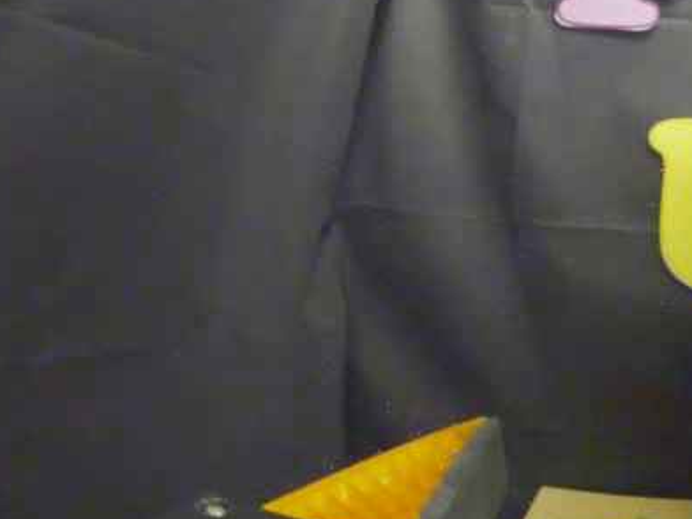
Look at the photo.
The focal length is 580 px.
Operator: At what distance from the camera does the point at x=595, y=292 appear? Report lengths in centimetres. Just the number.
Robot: 87.2
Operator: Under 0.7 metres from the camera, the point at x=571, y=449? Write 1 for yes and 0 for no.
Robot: 0
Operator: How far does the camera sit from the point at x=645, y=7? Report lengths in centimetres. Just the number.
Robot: 75.9
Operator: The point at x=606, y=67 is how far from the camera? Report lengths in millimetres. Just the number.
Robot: 805
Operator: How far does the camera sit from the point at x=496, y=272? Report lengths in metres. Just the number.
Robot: 0.963
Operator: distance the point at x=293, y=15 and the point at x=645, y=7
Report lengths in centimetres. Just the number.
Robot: 61.8
